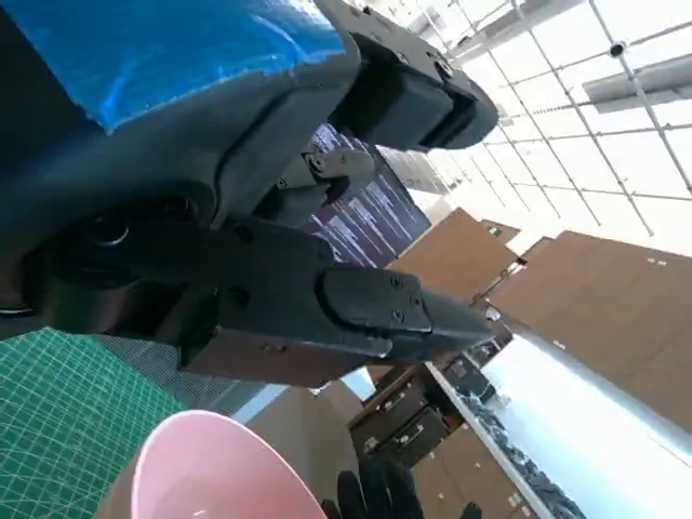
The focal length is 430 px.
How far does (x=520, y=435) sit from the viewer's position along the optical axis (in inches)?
101.71

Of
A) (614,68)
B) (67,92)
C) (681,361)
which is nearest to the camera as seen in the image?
(67,92)

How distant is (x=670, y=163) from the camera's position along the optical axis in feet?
9.96

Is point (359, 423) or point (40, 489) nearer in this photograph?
point (40, 489)

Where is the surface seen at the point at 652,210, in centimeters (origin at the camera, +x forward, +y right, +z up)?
(339.3, 248.9, 41.9)

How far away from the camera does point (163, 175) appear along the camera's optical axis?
0.06 m

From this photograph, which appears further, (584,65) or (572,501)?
(584,65)

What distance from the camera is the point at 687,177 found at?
297.3 cm

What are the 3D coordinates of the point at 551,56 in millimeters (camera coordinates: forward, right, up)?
(3366, 1662, 1647)

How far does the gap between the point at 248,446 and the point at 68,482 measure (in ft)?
0.40

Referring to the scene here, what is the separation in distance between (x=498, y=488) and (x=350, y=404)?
5.496ft

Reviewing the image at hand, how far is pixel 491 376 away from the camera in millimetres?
3124

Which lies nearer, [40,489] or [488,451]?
[40,489]

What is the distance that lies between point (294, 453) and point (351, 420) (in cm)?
113.1

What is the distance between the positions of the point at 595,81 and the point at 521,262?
57.27 inches

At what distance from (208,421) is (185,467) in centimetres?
4.1

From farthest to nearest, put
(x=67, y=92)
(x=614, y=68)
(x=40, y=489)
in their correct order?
(x=614, y=68), (x=40, y=489), (x=67, y=92)

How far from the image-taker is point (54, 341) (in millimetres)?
368

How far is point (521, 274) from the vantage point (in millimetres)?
3442

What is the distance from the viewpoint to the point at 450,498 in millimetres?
2286

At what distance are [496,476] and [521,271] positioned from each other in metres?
1.74

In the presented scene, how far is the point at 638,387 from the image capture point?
210.9 cm

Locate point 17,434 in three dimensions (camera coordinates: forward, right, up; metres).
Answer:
(0.278, -0.216, -0.114)
